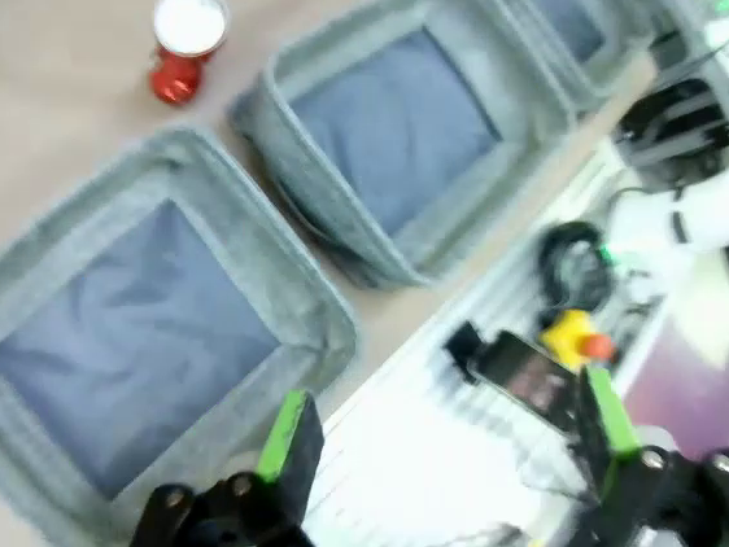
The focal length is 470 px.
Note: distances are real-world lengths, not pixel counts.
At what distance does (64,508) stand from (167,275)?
0.210m

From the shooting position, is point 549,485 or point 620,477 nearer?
point 620,477

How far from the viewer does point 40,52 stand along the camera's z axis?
12.89 inches

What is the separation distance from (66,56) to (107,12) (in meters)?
0.060

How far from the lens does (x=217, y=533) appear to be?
4.00 inches

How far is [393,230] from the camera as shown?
0.455 metres

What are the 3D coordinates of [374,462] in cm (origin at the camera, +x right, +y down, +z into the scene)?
(1.3, 24.7, 58.2)

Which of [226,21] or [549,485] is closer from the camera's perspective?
[226,21]

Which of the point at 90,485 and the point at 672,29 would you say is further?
the point at 672,29

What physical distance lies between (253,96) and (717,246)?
703 millimetres

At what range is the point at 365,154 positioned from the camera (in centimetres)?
44.9

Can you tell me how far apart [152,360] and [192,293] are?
0.065 metres

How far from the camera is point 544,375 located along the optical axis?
55.5 cm

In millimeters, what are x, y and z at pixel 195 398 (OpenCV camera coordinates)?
(-140, 104, 364)

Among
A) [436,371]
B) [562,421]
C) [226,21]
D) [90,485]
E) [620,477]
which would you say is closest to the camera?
[620,477]

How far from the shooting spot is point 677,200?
65.5 cm

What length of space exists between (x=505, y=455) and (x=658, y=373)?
1.139ft

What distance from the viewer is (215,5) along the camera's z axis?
0.279 metres

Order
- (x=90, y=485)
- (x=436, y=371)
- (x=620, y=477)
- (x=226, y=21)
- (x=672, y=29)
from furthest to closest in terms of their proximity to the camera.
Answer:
(x=672, y=29) → (x=436, y=371) → (x=90, y=485) → (x=226, y=21) → (x=620, y=477)

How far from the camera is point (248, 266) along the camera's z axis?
15.17 inches

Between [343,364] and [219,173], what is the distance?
17.0 cm

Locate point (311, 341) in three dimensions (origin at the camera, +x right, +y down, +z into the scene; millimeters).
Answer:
(-44, 58, 393)

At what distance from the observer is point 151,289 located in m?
0.355
